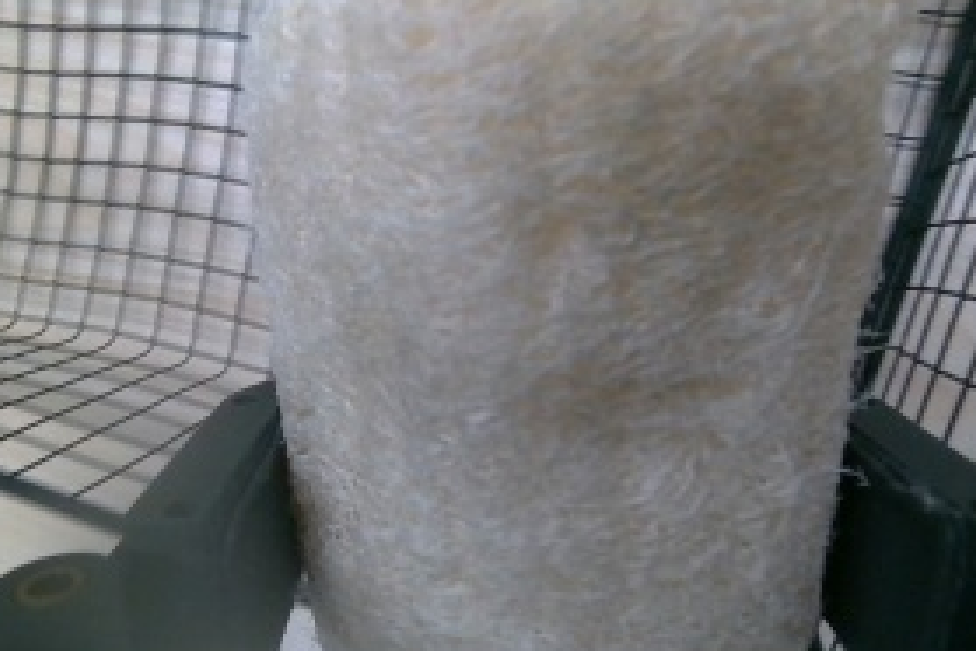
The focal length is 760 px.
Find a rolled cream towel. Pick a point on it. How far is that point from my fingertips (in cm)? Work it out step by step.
Where the fingertips would meet: pixel (534, 425), depth: about 11.2 cm
Rolled cream towel: pixel (554, 344), depth: about 6.1 cm
Forward = object depth - fingertip depth = 6.1 - 11.2 = -5.1 cm
Right of the fingertips: about -0.2 cm
Down from the fingertips: about -0.9 cm
Total distance = sqrt(forward^2 + right^2 + down^2) = sqrt((-5.1)^2 + (-0.2)^2 + (-0.9)^2) = 5.2 cm
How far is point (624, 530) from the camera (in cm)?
6.8
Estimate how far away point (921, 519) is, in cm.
7.0
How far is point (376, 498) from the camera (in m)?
0.072
